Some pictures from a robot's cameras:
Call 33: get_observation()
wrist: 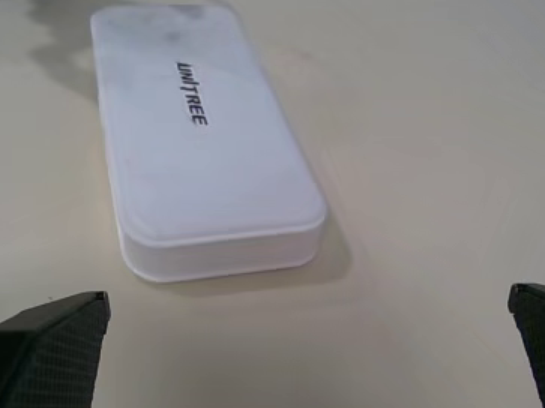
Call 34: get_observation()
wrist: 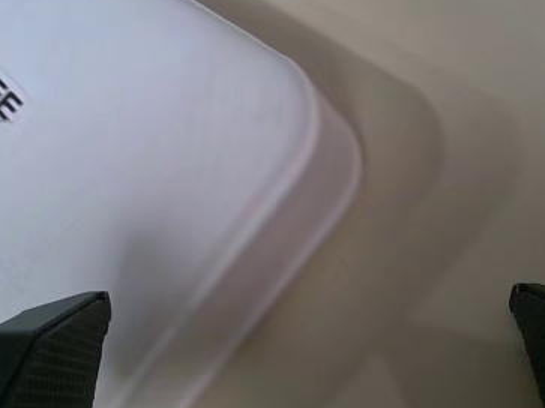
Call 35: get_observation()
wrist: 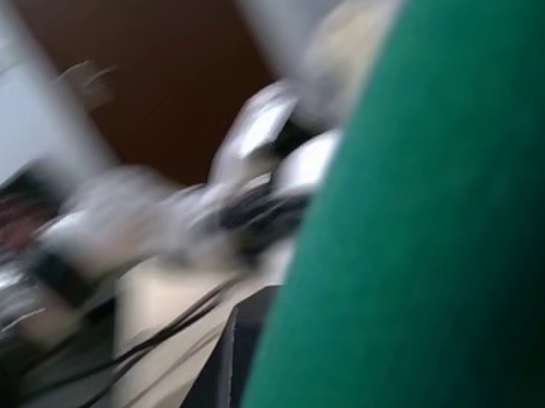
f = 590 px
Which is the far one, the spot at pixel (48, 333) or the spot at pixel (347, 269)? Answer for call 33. The spot at pixel (347, 269) sits farther back.
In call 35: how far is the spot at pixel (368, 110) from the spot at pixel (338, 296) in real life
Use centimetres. That's roughly 2.0 centimeters.
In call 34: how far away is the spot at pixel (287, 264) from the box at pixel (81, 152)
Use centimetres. About 4.9 centimeters, straight-line.
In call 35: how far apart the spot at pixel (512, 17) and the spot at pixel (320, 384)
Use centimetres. Around 3.9 centimeters.
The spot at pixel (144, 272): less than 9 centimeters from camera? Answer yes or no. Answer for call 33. no
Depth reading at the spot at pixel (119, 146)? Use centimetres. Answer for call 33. It's 22.6 centimeters away.
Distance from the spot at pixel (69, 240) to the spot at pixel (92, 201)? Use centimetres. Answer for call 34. 0.9 centimeters or so.
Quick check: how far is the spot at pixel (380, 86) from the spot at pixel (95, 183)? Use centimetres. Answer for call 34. Around 6.1 centimeters.
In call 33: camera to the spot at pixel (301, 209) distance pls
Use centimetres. It's about 21.4 centimeters away.
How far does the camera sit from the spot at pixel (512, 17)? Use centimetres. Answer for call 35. The camera is 5.4 centimeters from the spot at pixel (512, 17).
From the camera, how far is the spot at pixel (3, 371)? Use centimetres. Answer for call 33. It's 6.6 centimeters away.
